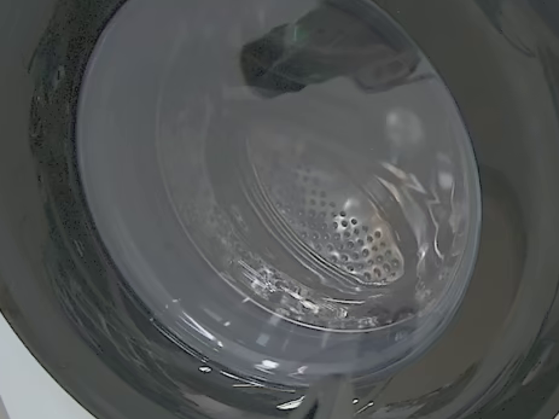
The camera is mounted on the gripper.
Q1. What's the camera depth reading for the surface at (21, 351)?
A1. 22.2 in

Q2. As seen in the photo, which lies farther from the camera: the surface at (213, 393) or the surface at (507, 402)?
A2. the surface at (213, 393)

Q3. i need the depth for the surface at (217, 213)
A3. 19.4 in

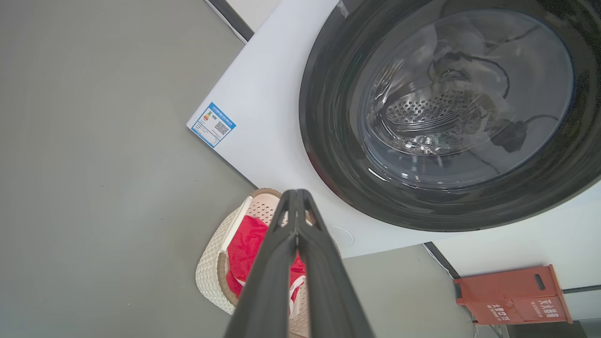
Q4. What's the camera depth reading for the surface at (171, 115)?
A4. 21.3 in

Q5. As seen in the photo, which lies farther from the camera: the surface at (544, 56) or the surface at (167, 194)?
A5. the surface at (167, 194)

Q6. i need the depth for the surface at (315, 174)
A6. 20.9 in

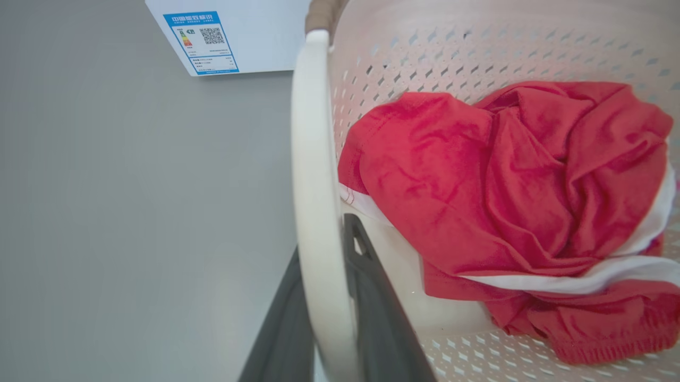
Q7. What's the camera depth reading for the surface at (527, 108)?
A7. 7.9 in

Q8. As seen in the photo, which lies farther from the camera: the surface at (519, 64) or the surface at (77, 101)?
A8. the surface at (77, 101)

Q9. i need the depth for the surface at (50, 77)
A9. 15.4 in

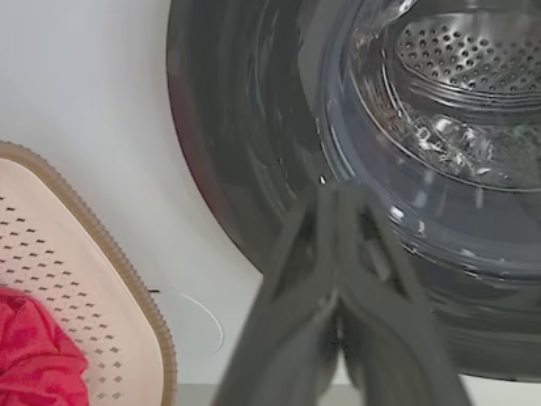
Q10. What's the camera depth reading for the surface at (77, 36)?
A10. 19.2 in

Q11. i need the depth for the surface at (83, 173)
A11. 23.0 in

